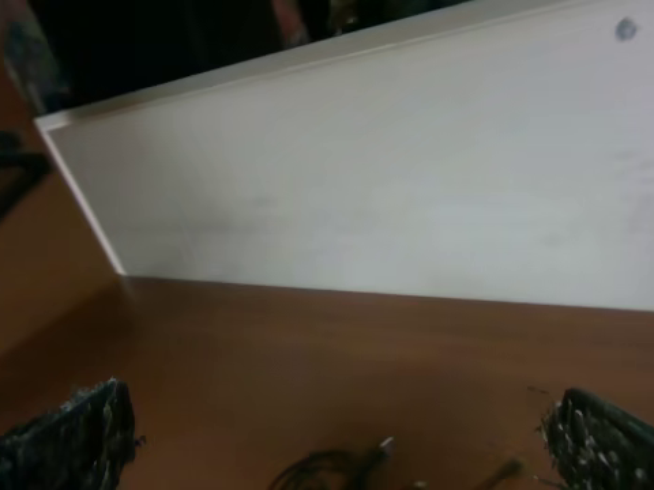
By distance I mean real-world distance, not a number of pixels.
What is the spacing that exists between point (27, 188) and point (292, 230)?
17.45 inches

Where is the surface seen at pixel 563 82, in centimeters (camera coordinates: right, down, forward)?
(25.5, -17.6, 46.1)

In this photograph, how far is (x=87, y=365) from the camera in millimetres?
765

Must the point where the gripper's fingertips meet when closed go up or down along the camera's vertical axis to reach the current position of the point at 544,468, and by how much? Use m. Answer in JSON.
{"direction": "down", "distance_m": 0.170}

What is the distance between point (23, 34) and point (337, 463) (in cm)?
104.9

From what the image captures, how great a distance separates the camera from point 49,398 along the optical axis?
2.320 ft

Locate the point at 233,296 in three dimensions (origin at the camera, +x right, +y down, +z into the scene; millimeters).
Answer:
(-177, 98, 858)

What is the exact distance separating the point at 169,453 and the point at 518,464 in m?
0.39

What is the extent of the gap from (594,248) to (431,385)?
0.26m

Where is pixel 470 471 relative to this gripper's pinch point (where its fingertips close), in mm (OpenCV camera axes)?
(132, 180, 315)

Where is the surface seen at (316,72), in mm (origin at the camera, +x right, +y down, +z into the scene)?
(-13, -234, 601)

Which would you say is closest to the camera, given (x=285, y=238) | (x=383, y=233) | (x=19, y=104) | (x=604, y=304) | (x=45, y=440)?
(x=45, y=440)

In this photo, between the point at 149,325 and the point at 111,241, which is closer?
the point at 149,325

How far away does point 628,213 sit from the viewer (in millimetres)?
490

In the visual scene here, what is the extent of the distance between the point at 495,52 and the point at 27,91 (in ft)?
3.09

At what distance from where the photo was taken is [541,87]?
0.47m

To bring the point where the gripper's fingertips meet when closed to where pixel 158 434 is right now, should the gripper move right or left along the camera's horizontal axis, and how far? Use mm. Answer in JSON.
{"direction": "left", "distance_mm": 217}

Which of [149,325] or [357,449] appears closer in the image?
[357,449]

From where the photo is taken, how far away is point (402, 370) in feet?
1.82

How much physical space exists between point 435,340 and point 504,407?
141 millimetres

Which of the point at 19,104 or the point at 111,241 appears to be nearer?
the point at 19,104

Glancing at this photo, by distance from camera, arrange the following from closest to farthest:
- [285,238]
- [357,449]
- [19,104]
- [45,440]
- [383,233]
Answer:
1. [45,440]
2. [357,449]
3. [383,233]
4. [285,238]
5. [19,104]

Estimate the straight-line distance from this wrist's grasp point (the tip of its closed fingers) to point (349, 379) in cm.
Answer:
49.2

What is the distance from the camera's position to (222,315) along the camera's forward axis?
0.80 meters

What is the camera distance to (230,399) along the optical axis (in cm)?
59.2

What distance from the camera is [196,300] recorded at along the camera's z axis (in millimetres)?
881

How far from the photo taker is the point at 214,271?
93.1 cm
